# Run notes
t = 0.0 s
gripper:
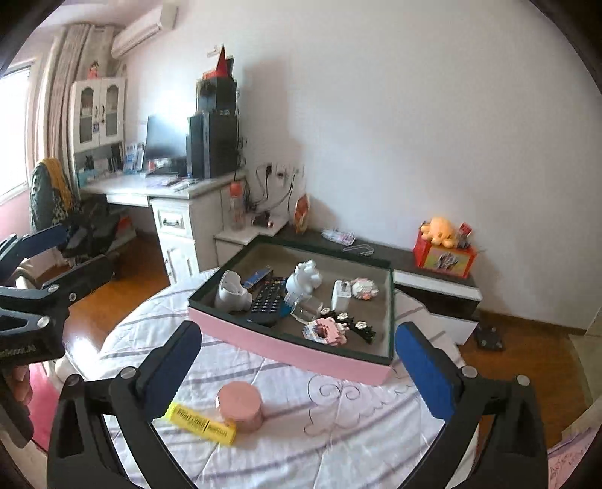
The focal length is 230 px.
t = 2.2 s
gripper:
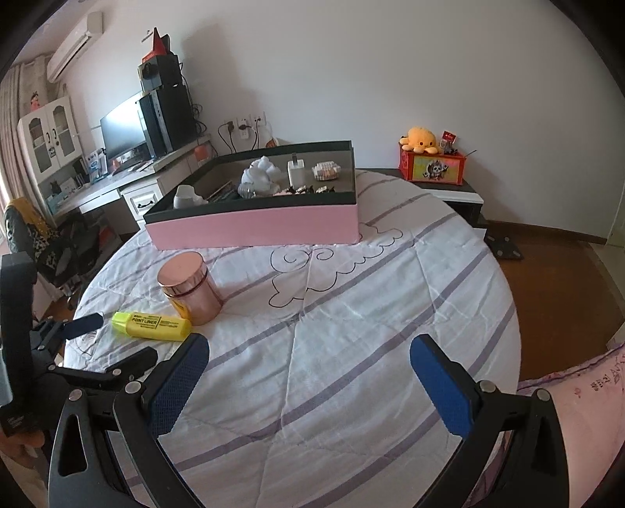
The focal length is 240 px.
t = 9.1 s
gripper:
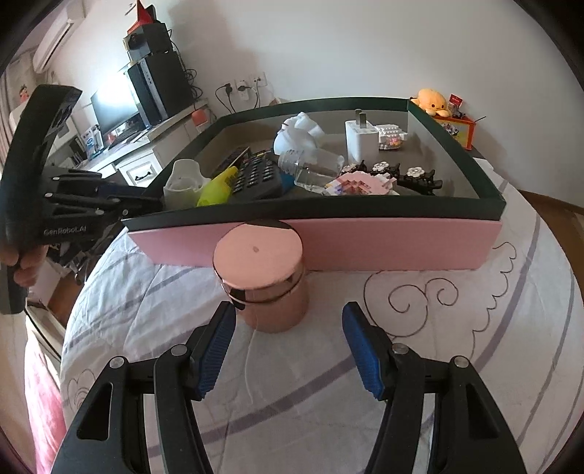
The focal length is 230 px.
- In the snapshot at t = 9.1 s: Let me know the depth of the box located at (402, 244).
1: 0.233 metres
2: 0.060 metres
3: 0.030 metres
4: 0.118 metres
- 4: 0.118 metres
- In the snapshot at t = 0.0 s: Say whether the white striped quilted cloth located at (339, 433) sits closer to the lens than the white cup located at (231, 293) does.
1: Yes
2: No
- 1: Yes
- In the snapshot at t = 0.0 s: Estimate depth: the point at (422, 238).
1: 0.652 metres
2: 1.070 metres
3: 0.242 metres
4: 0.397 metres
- 2: 1.070 metres
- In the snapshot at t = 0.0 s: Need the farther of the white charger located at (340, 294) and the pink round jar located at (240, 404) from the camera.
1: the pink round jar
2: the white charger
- 2: the white charger
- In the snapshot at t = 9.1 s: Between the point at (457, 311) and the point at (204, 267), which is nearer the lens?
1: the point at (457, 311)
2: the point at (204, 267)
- 1: the point at (457, 311)
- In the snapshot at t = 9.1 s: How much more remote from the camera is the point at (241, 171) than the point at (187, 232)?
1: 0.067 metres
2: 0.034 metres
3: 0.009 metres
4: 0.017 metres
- 1: 0.067 metres
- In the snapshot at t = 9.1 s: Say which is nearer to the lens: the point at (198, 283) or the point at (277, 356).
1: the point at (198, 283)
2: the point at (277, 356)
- 2: the point at (277, 356)
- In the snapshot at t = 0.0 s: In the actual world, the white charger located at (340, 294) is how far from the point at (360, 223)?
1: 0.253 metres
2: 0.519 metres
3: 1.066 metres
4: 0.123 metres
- 3: 1.066 metres
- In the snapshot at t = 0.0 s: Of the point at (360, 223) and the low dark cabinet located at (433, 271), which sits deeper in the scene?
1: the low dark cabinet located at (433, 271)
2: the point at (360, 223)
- 2: the point at (360, 223)
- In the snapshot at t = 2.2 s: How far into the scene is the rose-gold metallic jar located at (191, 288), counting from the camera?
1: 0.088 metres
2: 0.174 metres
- 2: 0.174 metres
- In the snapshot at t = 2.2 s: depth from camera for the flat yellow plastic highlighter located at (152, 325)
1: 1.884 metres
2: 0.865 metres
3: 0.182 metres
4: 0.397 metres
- 3: 0.182 metres
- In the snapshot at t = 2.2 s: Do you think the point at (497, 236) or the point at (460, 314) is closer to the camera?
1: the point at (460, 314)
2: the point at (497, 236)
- 1: the point at (460, 314)
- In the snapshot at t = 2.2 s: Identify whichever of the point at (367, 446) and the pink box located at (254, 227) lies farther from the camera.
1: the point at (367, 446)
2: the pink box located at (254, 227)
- 2: the pink box located at (254, 227)
